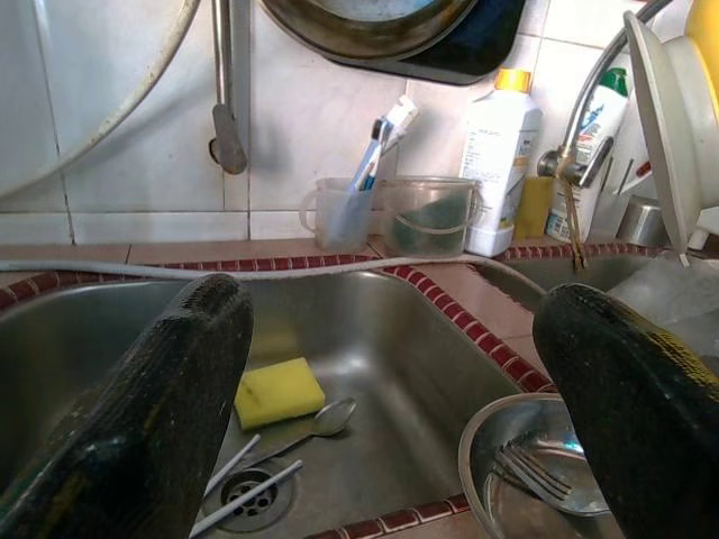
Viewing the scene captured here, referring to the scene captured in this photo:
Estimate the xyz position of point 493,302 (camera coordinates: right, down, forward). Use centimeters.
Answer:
(13.8, 3.8, 47.2)

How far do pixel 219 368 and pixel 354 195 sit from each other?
45.3 cm

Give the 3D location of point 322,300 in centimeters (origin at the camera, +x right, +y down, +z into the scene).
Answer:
(-4.5, 3.9, 52.8)

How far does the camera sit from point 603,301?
88 mm

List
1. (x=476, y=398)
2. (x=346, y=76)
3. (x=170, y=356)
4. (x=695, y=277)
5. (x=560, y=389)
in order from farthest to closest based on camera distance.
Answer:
(x=695, y=277)
(x=346, y=76)
(x=476, y=398)
(x=560, y=389)
(x=170, y=356)

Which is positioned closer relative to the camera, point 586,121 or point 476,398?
point 476,398

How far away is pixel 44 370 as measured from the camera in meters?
0.398

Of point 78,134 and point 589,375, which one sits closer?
point 589,375

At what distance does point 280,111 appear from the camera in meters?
0.519

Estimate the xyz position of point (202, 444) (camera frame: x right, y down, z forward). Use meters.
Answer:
(-0.026, 0.029, 0.073)

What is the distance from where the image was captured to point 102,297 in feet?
1.433

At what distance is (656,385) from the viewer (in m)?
0.065

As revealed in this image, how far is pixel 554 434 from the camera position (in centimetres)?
27.6

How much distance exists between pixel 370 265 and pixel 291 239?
114 millimetres

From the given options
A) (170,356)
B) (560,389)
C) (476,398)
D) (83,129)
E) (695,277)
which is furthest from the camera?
(695,277)

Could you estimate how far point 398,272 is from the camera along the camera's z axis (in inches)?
20.88

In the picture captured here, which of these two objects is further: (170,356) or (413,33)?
(413,33)

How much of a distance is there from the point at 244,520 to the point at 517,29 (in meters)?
0.599

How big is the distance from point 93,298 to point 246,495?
0.770ft

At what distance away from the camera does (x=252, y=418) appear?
472 millimetres

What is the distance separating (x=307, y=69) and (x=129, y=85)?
185 mm

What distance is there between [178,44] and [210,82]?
83mm

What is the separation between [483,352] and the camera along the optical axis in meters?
0.399
